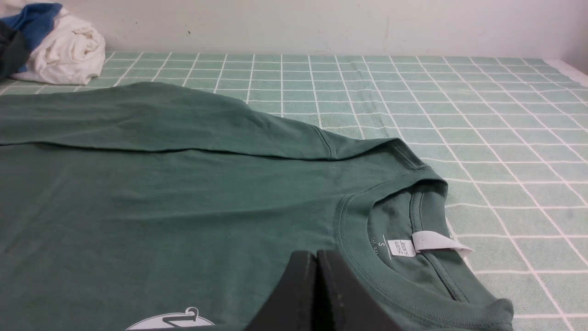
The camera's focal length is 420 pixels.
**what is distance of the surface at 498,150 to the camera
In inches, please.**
19.1in

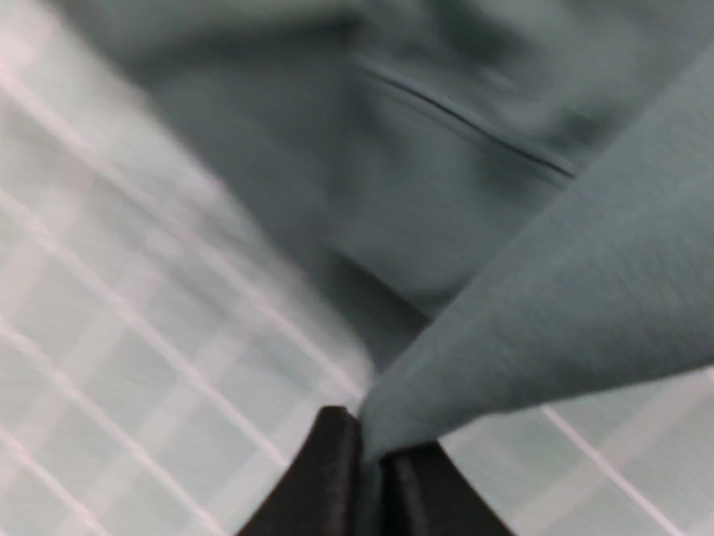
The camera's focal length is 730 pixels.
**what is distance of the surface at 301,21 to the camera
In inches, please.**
9.2in

